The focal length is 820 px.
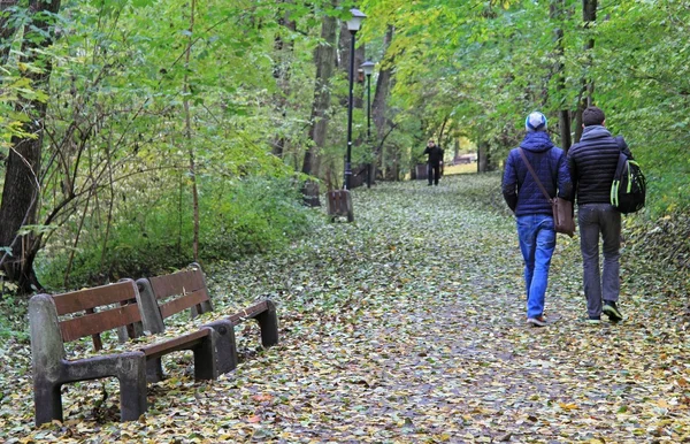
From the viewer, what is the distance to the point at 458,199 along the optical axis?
27.3 meters

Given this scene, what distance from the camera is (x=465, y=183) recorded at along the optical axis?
3491cm

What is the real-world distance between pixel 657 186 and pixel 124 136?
6.91m

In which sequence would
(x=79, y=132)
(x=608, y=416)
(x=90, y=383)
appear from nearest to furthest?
(x=608, y=416)
(x=90, y=383)
(x=79, y=132)

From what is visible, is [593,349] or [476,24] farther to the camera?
[476,24]

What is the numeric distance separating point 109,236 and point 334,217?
26.3ft

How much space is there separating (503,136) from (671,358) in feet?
64.3

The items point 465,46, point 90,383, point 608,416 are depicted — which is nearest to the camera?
point 608,416

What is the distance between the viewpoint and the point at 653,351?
709 centimetres

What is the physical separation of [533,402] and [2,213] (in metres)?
8.74

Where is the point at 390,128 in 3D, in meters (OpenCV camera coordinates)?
(2.04, -4.20, 36.53)

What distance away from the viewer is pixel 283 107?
66.3ft

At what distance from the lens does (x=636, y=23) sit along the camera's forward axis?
1059 cm

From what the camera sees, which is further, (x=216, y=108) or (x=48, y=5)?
(x=216, y=108)

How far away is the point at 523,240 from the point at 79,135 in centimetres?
593

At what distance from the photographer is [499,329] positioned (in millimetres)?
8234

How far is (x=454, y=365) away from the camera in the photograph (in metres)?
6.79

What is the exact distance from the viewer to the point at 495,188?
29500 mm

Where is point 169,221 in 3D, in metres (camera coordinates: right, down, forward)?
(-2.93, -0.01, 13.62)

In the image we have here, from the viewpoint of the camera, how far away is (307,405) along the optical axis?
5.56 m

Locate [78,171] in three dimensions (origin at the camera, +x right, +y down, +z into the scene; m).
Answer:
(-3.80, -0.71, 11.62)

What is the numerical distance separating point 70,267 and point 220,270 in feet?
8.63

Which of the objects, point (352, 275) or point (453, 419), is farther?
point (352, 275)
